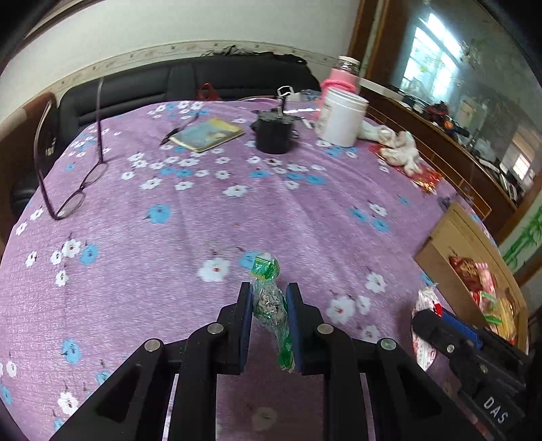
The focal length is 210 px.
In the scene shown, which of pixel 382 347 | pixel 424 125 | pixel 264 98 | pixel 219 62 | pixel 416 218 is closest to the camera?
pixel 382 347

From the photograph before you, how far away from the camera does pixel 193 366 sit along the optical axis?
5.7cm

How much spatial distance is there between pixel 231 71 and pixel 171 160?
1162mm

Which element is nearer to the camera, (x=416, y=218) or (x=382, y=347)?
(x=382, y=347)

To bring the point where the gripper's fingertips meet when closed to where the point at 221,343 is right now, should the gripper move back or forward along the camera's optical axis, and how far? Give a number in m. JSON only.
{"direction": "back", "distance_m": 0.057}

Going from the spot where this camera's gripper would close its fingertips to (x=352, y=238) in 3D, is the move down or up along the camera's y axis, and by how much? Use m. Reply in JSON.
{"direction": "up", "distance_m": 0.030}

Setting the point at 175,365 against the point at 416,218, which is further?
the point at 416,218

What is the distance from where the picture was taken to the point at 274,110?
293 mm

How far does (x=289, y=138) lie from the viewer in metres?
0.295

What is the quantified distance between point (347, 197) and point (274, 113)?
0.558 ft

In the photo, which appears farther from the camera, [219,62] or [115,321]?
[219,62]

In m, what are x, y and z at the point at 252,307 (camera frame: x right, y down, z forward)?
(-0.009, 0.043, 0.116)

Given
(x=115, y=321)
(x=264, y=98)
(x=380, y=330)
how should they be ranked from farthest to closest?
(x=264, y=98), (x=380, y=330), (x=115, y=321)

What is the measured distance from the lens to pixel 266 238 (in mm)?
193

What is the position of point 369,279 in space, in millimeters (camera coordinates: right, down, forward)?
(97, 43, 180)

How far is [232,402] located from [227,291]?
0.085 meters

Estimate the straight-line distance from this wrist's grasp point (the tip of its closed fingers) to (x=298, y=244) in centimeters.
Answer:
7.4

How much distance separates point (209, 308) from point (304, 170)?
0.712 ft

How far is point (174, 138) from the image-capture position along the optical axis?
0.965 feet

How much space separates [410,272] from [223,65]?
4.558 ft

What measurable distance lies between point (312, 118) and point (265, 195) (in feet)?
0.988

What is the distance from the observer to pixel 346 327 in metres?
0.148

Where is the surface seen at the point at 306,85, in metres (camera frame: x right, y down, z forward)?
(0.272, -1.047, 1.187)

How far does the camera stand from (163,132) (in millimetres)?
313

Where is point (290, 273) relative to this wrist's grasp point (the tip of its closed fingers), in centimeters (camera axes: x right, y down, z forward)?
(1.9, -0.2, 4.3)

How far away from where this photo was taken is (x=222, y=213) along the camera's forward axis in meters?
0.205

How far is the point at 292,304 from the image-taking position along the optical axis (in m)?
0.099
